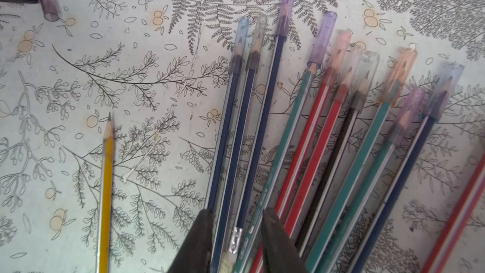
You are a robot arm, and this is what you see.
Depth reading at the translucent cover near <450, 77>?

Maybe 159 millimeters.

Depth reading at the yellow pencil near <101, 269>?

Maybe 135 millimeters.

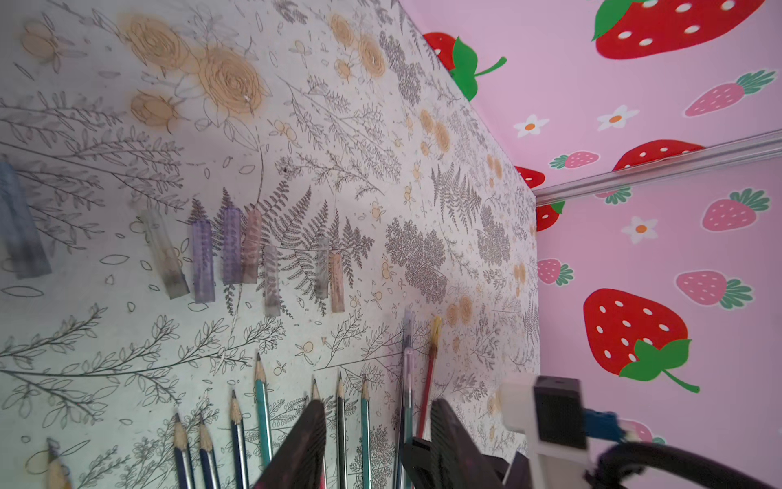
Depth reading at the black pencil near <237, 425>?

Maybe 170 millimeters.

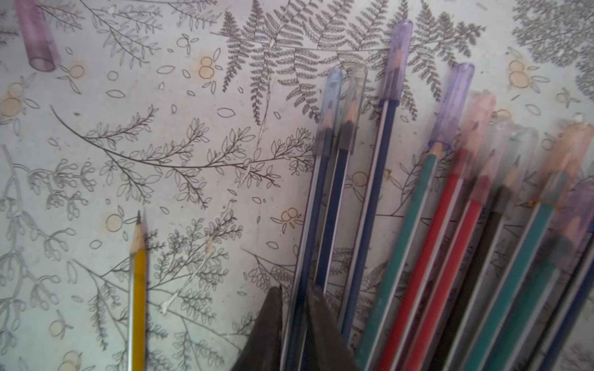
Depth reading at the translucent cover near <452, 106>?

Maybe 112 millimeters.

